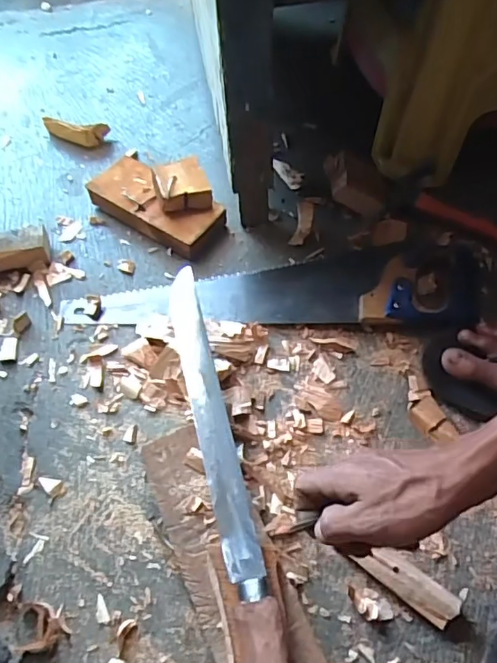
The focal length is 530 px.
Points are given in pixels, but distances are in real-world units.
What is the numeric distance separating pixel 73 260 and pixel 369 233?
0.379 meters

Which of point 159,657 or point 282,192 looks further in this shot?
point 282,192

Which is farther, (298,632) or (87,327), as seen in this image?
(87,327)

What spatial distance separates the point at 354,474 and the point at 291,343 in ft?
0.797

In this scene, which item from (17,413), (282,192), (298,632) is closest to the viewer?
(298,632)

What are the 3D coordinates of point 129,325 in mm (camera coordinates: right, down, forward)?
(-139, -7, 620)

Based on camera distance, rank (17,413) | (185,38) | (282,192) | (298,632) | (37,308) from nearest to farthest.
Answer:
(298,632) → (17,413) → (37,308) → (282,192) → (185,38)

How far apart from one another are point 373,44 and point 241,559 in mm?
633

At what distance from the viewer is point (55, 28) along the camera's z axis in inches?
36.04

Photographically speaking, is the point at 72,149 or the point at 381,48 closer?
the point at 381,48

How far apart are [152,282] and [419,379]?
33.5 cm

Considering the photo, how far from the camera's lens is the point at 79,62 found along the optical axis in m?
0.878

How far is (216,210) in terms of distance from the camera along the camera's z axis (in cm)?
67.6

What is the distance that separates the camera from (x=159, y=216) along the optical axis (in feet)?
2.172

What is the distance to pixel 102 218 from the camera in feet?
2.319

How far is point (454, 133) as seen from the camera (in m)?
0.653

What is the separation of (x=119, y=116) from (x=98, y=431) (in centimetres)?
50.3

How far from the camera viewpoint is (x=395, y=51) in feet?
2.241

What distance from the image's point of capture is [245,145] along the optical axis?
0.597m

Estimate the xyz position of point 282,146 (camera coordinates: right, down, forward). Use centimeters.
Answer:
(5.1, -27.3, 78.3)

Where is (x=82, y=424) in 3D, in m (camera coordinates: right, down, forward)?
(-0.175, 0.099, 0.560)

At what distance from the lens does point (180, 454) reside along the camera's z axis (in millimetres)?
513

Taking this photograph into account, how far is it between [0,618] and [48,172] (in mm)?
559
